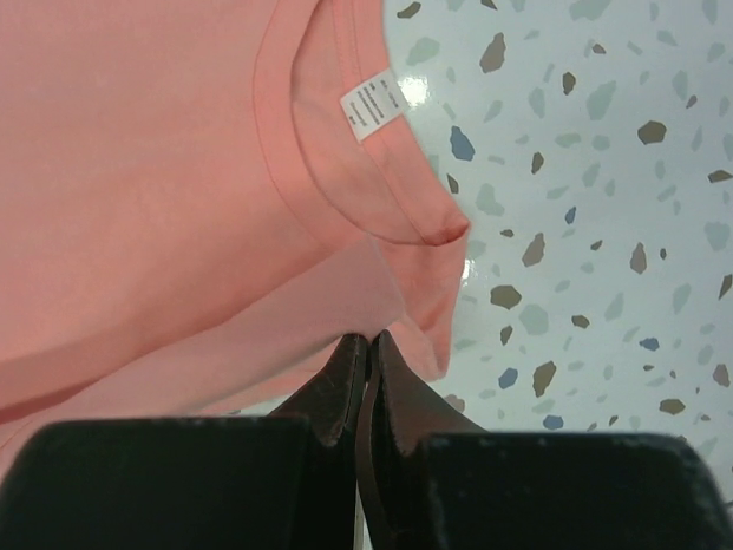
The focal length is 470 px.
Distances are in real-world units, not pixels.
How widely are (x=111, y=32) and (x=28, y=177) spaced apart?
89mm

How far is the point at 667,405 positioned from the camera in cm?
33.2

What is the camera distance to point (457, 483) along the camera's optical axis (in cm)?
3.1

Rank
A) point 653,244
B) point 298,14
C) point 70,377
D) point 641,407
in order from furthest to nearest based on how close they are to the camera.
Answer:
point 641,407 > point 653,244 > point 70,377 > point 298,14

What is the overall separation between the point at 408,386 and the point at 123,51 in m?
0.24

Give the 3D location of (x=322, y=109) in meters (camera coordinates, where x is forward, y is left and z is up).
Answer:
(0.261, 0.024, 0.093)

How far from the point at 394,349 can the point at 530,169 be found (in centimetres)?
20.3

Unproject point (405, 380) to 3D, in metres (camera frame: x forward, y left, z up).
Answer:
(0.099, -0.008, -0.023)

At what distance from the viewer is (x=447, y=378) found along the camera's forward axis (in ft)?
1.00

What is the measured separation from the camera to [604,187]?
291 mm

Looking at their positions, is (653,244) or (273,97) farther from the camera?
(653,244)

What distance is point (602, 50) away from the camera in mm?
272

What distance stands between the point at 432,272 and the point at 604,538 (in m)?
0.26

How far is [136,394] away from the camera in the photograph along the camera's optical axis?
265 millimetres

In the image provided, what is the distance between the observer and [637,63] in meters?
0.28

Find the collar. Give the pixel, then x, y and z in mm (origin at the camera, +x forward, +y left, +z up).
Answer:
(393, 207), at (275, -16, 40)

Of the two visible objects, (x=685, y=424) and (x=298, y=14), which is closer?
(x=298, y=14)

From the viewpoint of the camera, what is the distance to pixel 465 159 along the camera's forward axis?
0.28m
